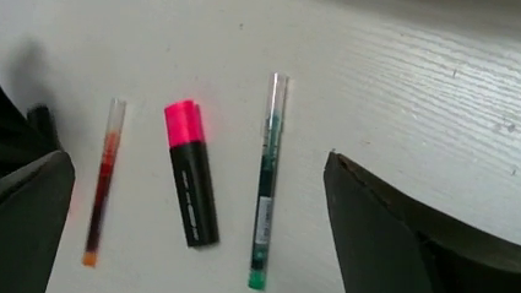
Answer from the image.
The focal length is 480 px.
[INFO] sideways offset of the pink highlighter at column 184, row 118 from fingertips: left by 0.020 m
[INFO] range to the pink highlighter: 0.354 m
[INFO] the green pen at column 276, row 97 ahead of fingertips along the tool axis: 0.132 m
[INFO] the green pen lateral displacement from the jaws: right by 0.045 m
